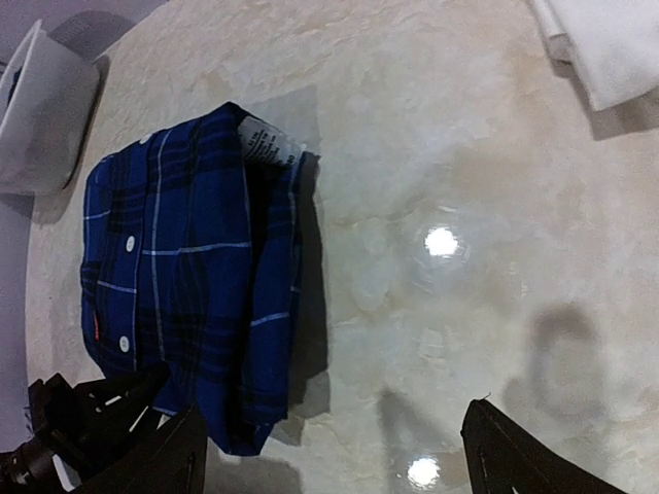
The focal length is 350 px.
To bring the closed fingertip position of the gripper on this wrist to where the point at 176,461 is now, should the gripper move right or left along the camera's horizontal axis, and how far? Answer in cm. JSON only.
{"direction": "left", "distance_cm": 4.1}

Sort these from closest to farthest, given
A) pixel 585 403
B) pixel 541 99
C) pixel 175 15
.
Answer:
pixel 585 403 → pixel 541 99 → pixel 175 15

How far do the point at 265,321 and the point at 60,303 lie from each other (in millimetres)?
440

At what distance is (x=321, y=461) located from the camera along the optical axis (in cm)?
20.8

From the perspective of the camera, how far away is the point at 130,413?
7.33 inches

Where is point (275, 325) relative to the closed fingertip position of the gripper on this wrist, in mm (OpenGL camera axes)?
(-31, 9, -92)

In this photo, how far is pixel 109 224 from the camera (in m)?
0.264

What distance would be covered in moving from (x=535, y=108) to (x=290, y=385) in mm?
238

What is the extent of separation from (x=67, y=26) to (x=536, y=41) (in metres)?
0.707

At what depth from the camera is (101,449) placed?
0.162m

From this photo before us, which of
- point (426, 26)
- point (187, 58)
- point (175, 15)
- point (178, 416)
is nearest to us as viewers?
point (178, 416)

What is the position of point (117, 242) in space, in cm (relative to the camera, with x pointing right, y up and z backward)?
(-17.4, 0.3, -25.1)

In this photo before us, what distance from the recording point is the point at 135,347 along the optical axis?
228 millimetres

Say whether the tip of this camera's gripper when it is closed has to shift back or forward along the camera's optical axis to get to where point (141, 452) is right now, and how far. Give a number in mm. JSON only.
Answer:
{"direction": "back", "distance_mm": 30}

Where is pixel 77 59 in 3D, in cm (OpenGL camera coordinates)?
(-40.0, 29.4, -39.9)

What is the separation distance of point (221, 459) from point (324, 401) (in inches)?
4.71

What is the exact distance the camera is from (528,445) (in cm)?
6.3

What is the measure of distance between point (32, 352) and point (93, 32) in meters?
0.610

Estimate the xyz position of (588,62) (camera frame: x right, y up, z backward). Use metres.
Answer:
(0.123, 0.088, -0.120)

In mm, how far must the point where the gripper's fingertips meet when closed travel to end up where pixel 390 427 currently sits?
119

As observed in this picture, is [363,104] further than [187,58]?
No

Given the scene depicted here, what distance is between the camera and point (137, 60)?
397mm

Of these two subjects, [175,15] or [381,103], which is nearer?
[381,103]

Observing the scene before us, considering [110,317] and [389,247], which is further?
[110,317]

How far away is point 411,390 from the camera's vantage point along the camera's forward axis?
0.624ft

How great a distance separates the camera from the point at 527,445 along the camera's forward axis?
0.063 meters

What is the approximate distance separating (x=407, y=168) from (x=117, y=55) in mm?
526
